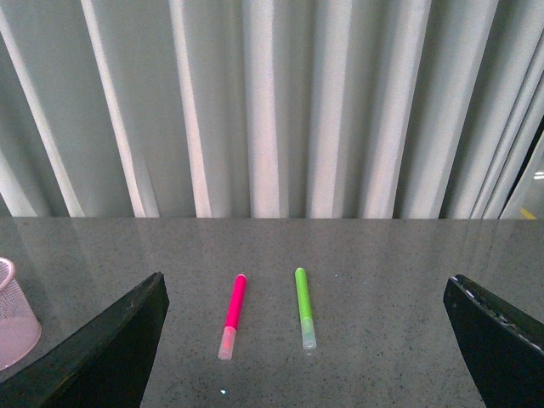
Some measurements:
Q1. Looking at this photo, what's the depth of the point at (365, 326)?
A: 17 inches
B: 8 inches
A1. A: 17 inches

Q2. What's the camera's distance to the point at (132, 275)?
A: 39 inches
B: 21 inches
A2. B: 21 inches

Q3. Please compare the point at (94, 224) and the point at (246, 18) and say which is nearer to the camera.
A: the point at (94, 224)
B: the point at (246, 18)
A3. B: the point at (246, 18)

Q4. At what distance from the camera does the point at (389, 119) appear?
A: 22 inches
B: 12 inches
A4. A: 22 inches

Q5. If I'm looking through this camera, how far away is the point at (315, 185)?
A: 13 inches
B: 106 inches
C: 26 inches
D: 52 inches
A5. C: 26 inches

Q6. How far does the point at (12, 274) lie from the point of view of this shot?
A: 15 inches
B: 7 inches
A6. A: 15 inches

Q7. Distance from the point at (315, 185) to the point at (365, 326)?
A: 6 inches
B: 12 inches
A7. B: 12 inches

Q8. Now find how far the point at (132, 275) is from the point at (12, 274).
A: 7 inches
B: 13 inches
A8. A: 7 inches

